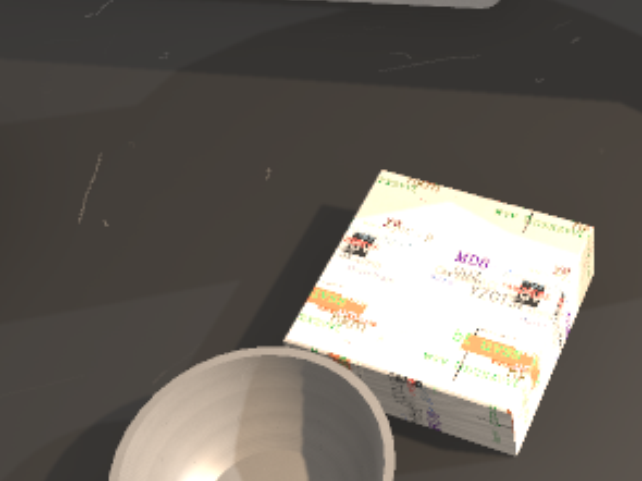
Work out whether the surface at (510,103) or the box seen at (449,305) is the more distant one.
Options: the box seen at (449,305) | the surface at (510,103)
the surface at (510,103)
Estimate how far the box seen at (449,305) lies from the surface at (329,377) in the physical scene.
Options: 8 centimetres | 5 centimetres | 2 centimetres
5 centimetres
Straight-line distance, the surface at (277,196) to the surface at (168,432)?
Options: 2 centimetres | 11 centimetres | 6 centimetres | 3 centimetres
11 centimetres
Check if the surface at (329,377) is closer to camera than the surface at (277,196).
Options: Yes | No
Yes
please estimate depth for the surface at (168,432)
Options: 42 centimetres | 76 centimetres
42 centimetres
